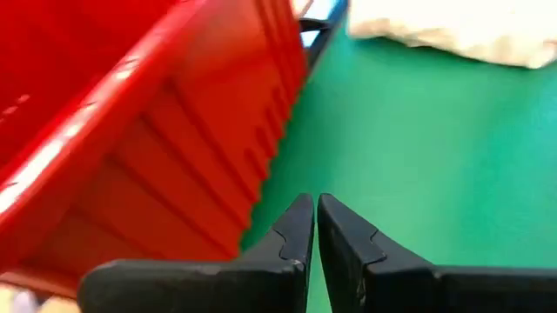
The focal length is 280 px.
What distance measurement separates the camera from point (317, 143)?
0.389 metres

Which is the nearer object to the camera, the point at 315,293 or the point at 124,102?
the point at 124,102

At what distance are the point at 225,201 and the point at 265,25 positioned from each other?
0.172 meters

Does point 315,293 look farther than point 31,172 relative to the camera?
Yes

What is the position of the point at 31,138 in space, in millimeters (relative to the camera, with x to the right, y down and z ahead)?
(-385, -33, 431)

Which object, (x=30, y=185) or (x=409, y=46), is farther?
(x=409, y=46)

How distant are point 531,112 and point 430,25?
0.571ft

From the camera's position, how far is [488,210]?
0.908ft

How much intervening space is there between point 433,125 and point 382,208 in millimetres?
137

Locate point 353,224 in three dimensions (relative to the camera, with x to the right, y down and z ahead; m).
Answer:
(0.020, 0.018, 0.077)

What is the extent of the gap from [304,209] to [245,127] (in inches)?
7.37

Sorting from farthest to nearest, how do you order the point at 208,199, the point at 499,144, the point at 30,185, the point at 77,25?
the point at 77,25 → the point at 499,144 → the point at 208,199 → the point at 30,185

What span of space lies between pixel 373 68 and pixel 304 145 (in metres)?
0.185

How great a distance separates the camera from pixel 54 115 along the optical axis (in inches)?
17.80

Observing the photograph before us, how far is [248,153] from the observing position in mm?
279

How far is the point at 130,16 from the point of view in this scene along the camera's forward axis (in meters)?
0.463

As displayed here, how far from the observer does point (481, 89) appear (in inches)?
14.61

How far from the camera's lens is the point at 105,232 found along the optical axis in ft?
0.464

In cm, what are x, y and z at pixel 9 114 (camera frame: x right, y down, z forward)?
(-39.6, -6.6, 40.7)

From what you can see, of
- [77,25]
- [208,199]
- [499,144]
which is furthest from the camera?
[77,25]

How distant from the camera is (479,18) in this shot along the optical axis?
369 millimetres

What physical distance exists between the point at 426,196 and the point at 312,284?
0.502ft

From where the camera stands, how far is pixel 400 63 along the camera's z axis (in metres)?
0.443
